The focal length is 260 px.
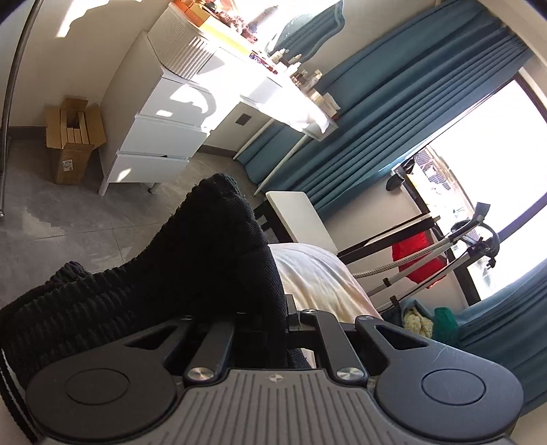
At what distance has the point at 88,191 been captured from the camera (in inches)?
34.83

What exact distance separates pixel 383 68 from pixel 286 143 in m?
0.90

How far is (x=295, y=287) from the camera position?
44.7 cm

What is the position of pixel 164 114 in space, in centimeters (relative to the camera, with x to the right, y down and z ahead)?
(-39.7, -43.9, 76.5)

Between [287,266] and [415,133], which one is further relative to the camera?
[415,133]

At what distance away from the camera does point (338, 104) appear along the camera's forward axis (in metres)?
1.56

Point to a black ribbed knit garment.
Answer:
[191, 260]

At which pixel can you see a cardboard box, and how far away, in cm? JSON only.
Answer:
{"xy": [74, 140], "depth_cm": 70.3}

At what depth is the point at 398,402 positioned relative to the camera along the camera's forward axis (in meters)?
0.05

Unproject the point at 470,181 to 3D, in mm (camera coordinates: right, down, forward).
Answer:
(1369, -400, 1389)

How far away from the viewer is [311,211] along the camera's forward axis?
4.386ft

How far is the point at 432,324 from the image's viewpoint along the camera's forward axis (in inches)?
49.81

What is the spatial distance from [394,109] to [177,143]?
1.33 meters

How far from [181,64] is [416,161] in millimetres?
1640

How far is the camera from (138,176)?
0.97 m

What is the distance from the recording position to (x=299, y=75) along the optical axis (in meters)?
1.26

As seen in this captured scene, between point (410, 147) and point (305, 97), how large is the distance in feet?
2.38

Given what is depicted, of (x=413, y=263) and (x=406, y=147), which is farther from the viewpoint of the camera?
(x=406, y=147)

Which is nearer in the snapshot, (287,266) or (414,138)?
(287,266)
